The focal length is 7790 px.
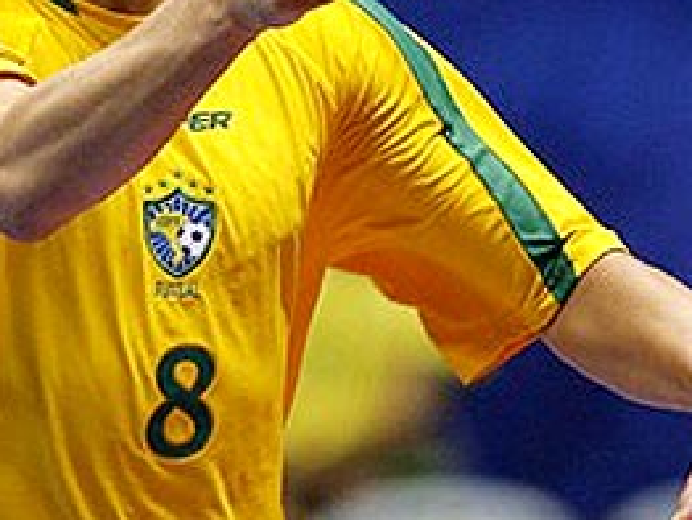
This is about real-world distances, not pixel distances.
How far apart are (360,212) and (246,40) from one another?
70.3 inches

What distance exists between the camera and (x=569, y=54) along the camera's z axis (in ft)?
70.3

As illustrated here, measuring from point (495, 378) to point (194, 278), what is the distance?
1133 centimetres

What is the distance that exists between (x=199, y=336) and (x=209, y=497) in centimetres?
22

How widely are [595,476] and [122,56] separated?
1234cm

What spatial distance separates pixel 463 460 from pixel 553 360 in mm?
370

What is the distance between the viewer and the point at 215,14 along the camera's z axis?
883cm

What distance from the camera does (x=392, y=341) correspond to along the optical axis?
20981 mm

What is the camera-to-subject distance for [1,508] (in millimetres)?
9930

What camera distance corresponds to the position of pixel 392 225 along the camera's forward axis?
35.2ft

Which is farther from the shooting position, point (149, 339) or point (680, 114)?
point (680, 114)

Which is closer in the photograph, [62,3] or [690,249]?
[62,3]

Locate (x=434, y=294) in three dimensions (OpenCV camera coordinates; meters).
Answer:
(0.12, 0.05, 10.85)

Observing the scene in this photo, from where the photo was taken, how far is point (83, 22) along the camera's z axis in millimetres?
10195

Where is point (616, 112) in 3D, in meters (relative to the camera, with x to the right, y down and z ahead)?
(0.74, -0.41, 21.40)

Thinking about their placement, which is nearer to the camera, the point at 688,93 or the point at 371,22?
the point at 371,22

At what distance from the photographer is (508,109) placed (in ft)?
70.1

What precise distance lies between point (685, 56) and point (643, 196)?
0.42 metres

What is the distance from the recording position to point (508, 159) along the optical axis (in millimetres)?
10771

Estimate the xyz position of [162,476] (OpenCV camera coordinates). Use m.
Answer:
(-0.24, 0.28, 10.02)

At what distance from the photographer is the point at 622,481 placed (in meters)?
21.2
